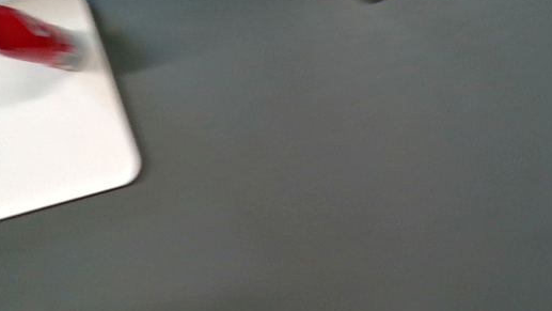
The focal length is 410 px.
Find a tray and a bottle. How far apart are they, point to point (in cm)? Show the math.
Tray: pixel (51, 144), depth ≈ 54.8 cm
Bottle: pixel (24, 33), depth ≈ 42.8 cm
Gap in the image plane ≈ 11.3 cm
Depth gap = 54.8 − 42.8 = 12.0 cm
Distance = √(gap in the image plane² + depth gap²) = √(11.3² + 12.0²) = 16.5 cm
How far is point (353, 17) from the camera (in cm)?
54.0
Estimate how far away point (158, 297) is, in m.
0.589
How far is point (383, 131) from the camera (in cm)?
56.5
